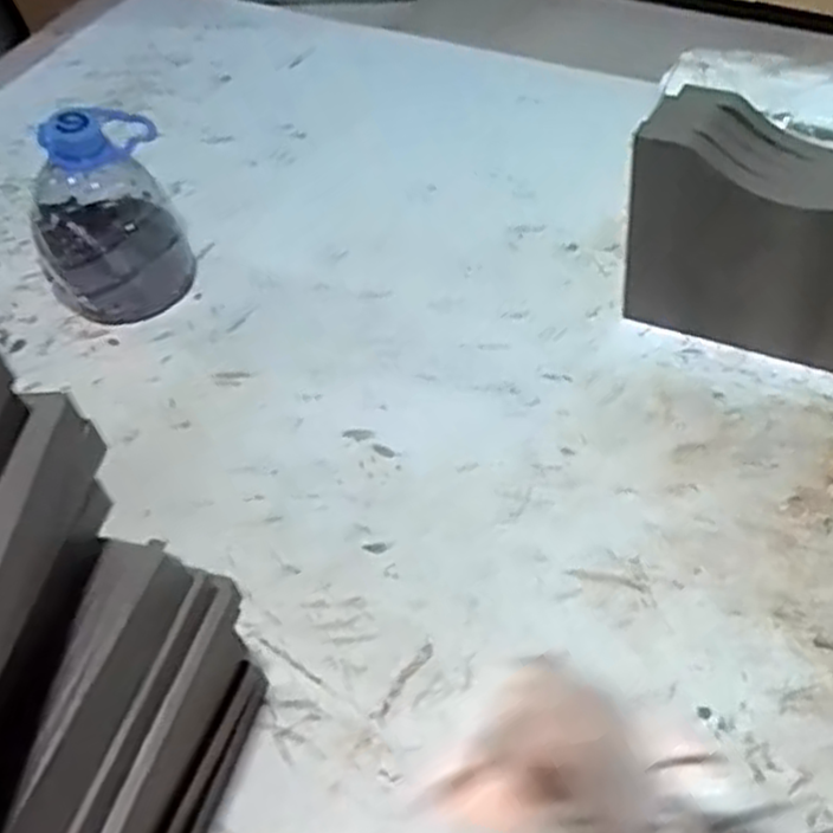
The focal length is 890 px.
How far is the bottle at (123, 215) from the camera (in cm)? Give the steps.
Edges: (112, 108), (112, 325)
True size ≈ 14.7 cm
Size in pixels = 325 - 108 = 217 px
Distance from the camera = focal length × true size / size in pixels = 890 × 14.7 / 217 = 60.3 cm
